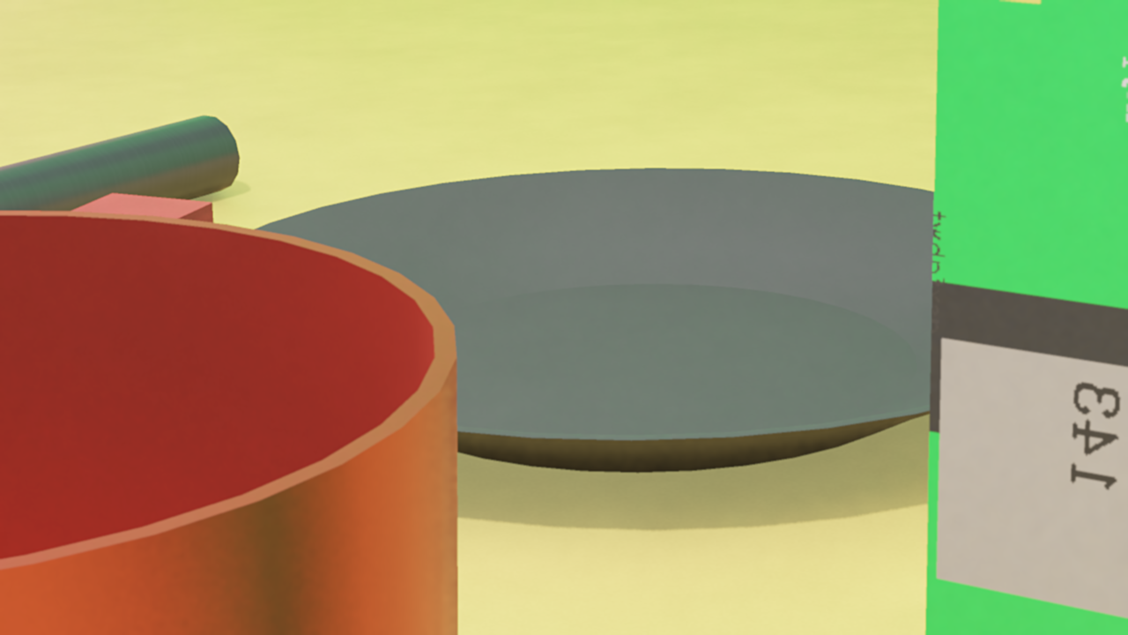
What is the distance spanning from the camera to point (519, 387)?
637 mm

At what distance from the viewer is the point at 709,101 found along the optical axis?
963 mm

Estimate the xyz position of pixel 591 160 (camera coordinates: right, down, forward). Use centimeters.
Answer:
(0.9, -5.3, 87.9)

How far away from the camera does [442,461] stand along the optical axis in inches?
13.86

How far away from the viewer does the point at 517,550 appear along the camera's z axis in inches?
21.52

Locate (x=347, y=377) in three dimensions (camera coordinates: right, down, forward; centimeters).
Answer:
(-3.4, 1.0, 41.5)

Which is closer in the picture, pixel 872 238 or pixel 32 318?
pixel 32 318

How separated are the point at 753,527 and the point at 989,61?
0.269 metres

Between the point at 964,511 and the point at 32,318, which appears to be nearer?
the point at 964,511

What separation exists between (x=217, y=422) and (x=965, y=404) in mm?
167

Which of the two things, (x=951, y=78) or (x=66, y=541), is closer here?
(x=951, y=78)

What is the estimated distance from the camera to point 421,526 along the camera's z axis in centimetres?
34.5

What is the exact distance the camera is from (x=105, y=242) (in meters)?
0.440

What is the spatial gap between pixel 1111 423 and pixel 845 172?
0.559 meters

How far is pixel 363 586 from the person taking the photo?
1.083 feet

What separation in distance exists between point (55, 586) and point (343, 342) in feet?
0.411

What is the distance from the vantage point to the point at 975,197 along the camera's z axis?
0.993 feet

